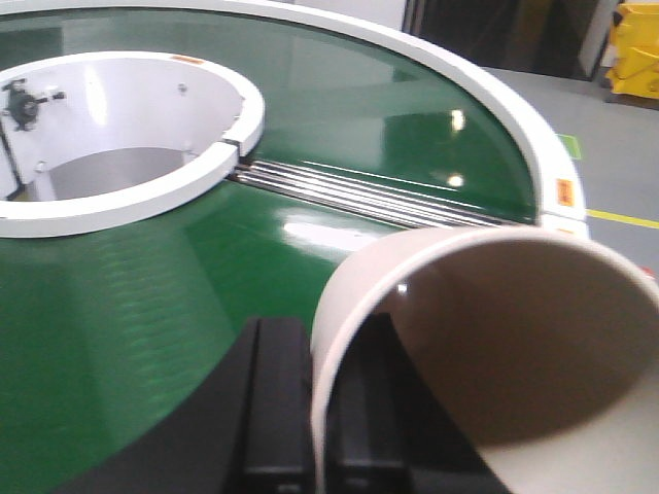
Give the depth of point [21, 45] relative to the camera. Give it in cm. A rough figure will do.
125 cm
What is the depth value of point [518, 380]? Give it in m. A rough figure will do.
0.15 m
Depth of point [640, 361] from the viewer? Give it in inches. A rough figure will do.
4 in
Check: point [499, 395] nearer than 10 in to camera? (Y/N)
Y
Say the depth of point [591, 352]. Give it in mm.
128 mm
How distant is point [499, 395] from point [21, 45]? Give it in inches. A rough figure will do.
57 in
